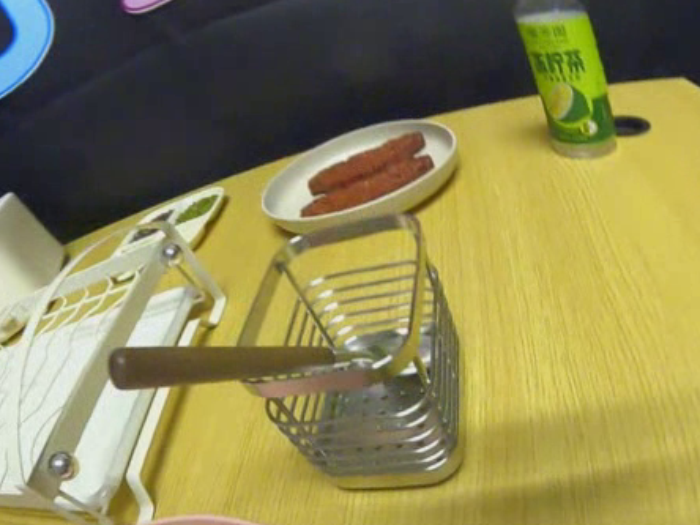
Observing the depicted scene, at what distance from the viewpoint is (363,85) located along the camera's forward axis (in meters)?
0.673

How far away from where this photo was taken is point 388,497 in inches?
8.67

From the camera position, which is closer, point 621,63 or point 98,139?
point 621,63

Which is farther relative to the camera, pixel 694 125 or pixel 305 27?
pixel 305 27

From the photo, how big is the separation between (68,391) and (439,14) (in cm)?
66.1

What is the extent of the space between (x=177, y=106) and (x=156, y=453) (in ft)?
1.896

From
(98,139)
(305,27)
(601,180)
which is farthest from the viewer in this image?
(98,139)

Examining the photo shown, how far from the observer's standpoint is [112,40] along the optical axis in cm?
62.2

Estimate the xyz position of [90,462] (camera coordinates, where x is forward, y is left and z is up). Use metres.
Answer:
(0.312, 0.190, -0.157)

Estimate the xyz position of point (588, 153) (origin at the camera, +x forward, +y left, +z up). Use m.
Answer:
(0.417, -0.208, 0.119)

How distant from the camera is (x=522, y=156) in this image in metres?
0.461

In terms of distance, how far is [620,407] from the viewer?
0.214 m

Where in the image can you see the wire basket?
(377, 398)

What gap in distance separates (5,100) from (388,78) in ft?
1.979

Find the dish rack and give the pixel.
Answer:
(22, 398)

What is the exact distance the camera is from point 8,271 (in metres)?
0.555

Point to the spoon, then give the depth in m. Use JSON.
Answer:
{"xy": [235, 366], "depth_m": 0.172}

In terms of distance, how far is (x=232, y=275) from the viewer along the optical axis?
473mm

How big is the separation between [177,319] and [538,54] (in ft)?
1.276

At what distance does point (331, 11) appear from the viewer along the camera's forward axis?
1.995 feet
